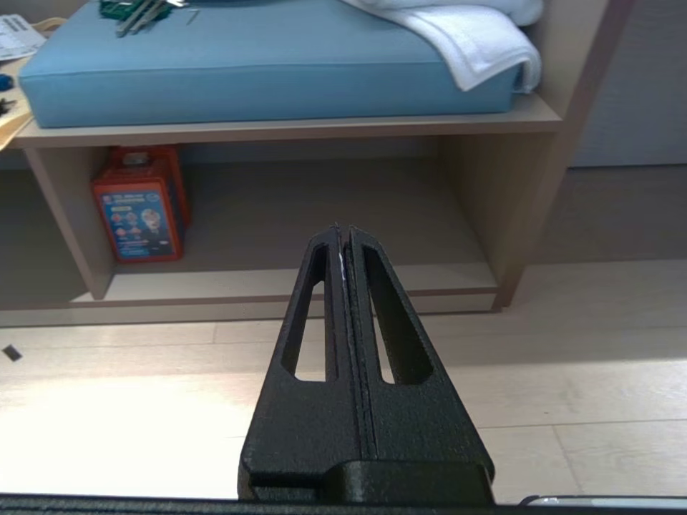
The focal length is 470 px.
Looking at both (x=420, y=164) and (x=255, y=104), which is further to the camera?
(x=420, y=164)

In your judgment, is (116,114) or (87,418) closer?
(116,114)

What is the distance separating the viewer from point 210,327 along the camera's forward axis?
3.053 ft

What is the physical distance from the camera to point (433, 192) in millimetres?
1175

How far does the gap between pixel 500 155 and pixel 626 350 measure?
1.471 ft

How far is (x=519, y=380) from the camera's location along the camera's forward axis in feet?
2.903

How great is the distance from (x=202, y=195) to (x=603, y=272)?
953 mm

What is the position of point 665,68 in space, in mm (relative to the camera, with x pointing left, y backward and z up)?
(-794, -1228, 469)

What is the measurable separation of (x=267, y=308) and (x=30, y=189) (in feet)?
2.365

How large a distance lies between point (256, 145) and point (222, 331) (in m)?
0.532

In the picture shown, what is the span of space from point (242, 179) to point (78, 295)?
49.1cm

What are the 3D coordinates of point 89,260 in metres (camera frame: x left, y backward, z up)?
(0.474, -0.826, -0.006)

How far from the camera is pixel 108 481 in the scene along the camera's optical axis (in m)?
0.703

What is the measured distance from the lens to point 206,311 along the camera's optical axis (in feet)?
3.040

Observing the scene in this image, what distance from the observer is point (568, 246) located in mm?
1153

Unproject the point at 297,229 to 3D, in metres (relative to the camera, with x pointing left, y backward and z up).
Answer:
(0.106, -1.053, 0.063)

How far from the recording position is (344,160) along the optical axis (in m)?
1.268

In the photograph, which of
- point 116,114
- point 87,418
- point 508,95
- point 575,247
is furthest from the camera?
point 575,247

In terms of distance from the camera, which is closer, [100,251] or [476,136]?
[100,251]

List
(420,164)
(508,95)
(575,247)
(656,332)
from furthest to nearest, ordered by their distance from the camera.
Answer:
(420,164), (575,247), (656,332), (508,95)

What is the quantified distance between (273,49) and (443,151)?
68.1cm

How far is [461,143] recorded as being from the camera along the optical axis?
111.6cm

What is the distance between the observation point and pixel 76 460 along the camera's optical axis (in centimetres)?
72.4
